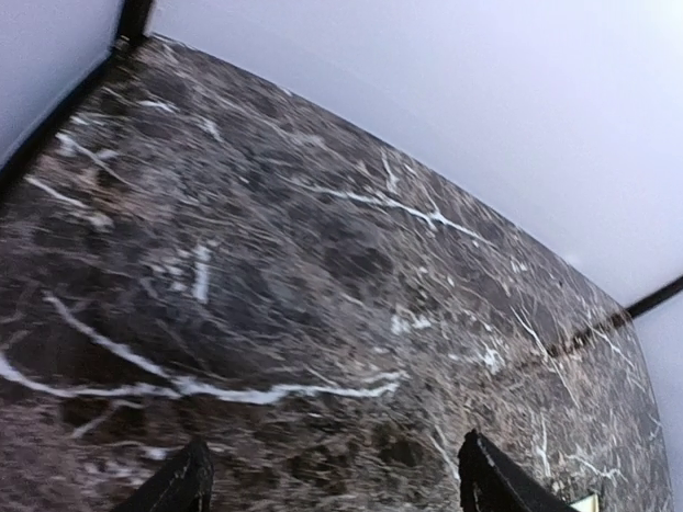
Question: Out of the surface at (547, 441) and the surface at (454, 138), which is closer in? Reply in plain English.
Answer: Of the surface at (547, 441) and the surface at (454, 138), the shallower in depth is the surface at (547, 441).

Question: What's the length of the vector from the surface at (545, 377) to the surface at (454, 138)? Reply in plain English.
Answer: The segment joining the surface at (545, 377) and the surface at (454, 138) has a length of 12.3 inches.

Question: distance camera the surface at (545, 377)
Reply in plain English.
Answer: The camera is separated from the surface at (545, 377) by 14.5 inches.

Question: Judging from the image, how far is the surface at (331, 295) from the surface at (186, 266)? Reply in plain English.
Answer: Measured in 3D, the distance from the surface at (331, 295) to the surface at (186, 266) is 4.0 inches.

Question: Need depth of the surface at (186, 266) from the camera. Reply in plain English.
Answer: In camera coordinates, the surface at (186, 266) has a depth of 8.4 inches.

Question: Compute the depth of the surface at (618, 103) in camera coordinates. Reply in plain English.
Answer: The range from the camera to the surface at (618, 103) is 15.2 inches.

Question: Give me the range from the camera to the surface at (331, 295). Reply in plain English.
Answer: The z-distance from the camera to the surface at (331, 295) is 10.4 inches.

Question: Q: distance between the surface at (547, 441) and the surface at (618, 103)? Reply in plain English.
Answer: The vector from the surface at (547, 441) to the surface at (618, 103) has a length of 17.0 inches.

